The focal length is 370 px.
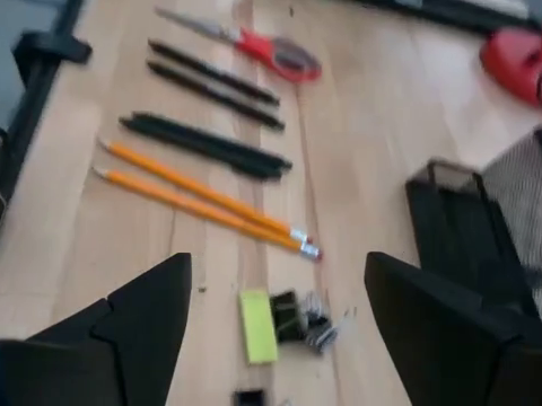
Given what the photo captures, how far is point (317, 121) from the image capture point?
385mm

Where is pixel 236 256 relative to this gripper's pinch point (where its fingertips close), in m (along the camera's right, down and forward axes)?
(-0.028, 0.022, 0.166)

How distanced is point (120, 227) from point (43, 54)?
186mm

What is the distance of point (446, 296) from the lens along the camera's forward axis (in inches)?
2.93

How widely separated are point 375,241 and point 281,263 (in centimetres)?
9.4

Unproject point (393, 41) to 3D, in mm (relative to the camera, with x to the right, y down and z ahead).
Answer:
(171, -228, 525)

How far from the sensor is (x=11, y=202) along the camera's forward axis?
238 millimetres

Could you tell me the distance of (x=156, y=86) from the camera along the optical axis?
0.338 metres

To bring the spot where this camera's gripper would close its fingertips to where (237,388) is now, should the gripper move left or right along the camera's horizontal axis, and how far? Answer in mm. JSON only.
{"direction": "left", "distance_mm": 23}

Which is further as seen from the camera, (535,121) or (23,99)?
(535,121)

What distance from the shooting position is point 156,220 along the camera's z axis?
10.57 inches

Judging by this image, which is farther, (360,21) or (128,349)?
(360,21)

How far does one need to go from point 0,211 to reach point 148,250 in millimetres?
97

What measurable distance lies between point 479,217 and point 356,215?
11.7 cm

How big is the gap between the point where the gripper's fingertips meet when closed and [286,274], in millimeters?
176

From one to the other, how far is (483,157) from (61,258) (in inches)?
17.82

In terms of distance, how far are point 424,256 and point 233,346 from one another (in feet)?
0.614

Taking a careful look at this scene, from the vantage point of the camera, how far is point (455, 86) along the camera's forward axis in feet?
1.680

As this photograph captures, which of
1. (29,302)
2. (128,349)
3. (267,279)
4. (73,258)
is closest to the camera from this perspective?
(128,349)

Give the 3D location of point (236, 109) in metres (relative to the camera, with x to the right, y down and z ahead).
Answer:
(-0.034, -0.091, 0.354)

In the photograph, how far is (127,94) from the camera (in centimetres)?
32.2

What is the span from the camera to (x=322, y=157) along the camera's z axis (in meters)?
0.359

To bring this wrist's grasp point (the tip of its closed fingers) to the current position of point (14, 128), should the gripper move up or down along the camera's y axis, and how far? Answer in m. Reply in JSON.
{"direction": "up", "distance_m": 0.078}

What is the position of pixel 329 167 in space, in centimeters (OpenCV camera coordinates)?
(5.5, -3.4, 35.6)

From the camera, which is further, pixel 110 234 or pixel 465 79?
pixel 465 79

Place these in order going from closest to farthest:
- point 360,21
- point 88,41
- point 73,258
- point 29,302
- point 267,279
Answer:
1. point 29,302
2. point 73,258
3. point 267,279
4. point 88,41
5. point 360,21

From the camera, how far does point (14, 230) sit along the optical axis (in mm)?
229
